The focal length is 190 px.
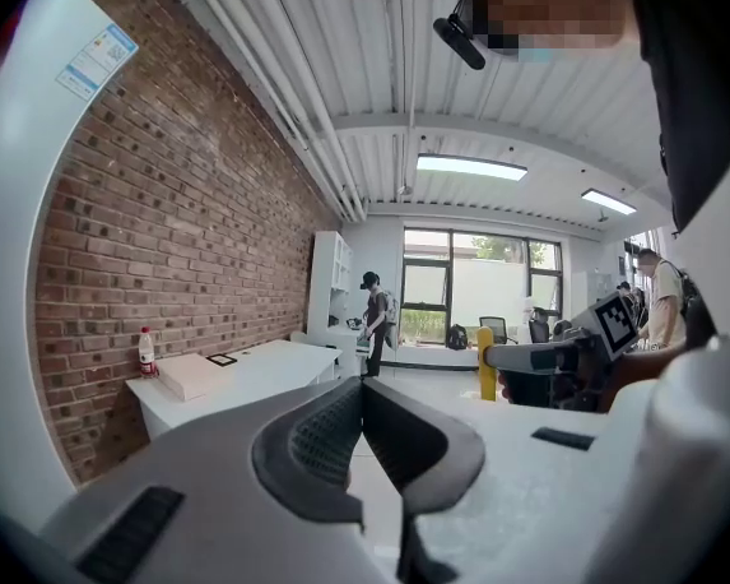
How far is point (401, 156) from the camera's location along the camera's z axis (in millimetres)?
2152

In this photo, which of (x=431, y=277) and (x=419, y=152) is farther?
(x=431, y=277)

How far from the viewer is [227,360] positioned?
37.69 inches

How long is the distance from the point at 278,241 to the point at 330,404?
1.760 m

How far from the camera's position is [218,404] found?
55.1cm

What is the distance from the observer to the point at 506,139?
1.318 metres

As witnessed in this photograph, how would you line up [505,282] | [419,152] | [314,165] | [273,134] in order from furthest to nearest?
[505,282] > [419,152] > [314,165] > [273,134]

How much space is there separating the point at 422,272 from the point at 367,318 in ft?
5.839

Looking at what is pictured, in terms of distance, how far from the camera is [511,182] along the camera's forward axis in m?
2.334

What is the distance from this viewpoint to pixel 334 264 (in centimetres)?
224.7

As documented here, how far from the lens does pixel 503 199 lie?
2858 millimetres

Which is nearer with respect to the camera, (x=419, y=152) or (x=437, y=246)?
(x=419, y=152)

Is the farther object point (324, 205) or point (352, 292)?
point (352, 292)

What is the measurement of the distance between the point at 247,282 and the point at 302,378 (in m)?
0.800

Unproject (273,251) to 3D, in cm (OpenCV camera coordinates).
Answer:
(-78.7, -34.4, 152.8)

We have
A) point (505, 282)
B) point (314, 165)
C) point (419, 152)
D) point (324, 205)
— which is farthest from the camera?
point (505, 282)

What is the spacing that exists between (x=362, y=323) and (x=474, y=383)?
2095mm

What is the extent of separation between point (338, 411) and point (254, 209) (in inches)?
60.69

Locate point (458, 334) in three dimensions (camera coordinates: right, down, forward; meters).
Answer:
(1.724, 0.798, 3.346)

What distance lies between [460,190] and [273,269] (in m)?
3.113

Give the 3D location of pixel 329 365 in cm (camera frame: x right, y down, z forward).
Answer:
(-23.3, 48.5, 121.1)

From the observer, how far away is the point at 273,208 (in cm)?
145.1

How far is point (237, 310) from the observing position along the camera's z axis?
45.96 inches
